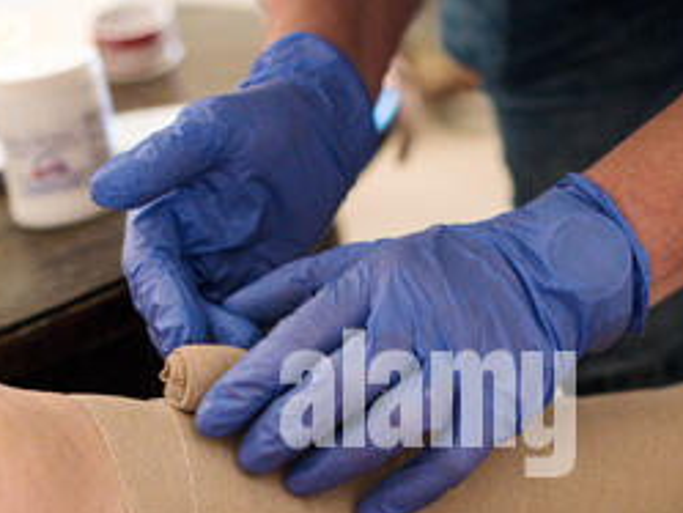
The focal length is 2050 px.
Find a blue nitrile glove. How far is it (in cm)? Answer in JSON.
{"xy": [423, 314], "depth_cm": 90.0}
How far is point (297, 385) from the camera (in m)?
0.882
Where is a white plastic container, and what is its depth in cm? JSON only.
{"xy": [50, 135], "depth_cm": 110.2}
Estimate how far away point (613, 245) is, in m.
0.938
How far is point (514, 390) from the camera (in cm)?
90.7
